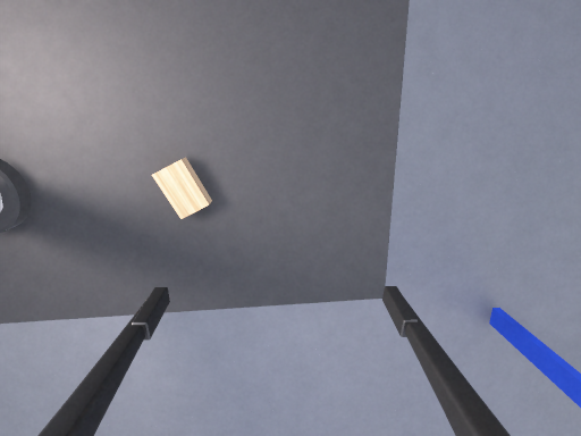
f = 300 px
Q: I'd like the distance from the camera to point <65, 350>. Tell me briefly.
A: About 123.9 cm.
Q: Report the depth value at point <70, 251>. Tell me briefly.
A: Point <70, 251> sits about 36.8 cm away.
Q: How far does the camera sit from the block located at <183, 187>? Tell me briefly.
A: About 33.4 cm from the camera.
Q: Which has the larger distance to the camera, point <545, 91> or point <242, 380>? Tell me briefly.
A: The more distant is point <242, 380>.
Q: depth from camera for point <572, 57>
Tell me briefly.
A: That's 101.8 cm.
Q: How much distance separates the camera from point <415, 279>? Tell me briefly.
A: Around 125.4 cm.
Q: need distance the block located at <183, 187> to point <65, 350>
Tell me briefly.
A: Roughly 135.2 cm.
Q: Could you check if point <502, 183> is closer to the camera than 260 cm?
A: Yes.
